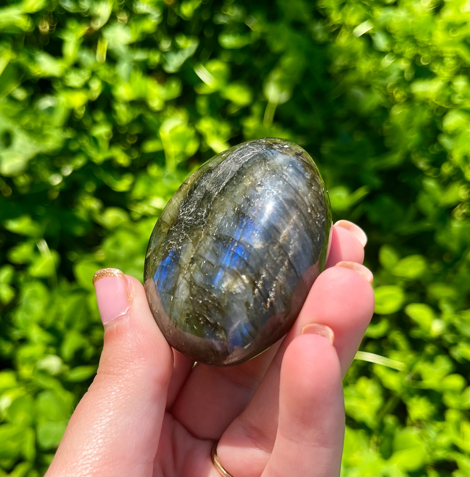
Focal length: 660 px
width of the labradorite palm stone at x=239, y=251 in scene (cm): 4.2
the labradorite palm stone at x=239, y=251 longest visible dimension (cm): 6.0
